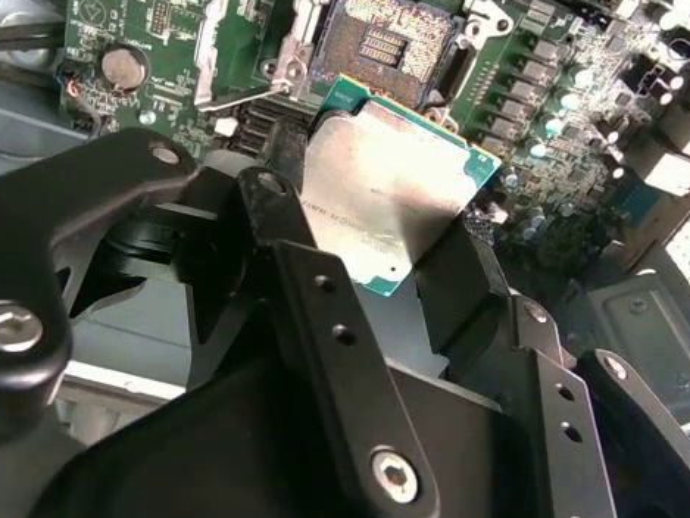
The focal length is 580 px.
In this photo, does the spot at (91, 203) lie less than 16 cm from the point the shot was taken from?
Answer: yes
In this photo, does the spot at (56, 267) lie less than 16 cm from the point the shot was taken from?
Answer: yes
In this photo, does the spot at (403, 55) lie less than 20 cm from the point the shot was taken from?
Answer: no
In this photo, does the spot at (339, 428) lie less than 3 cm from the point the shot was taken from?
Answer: no
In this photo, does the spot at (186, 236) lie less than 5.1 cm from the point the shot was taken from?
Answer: no
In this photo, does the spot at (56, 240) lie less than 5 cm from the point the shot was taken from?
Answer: no
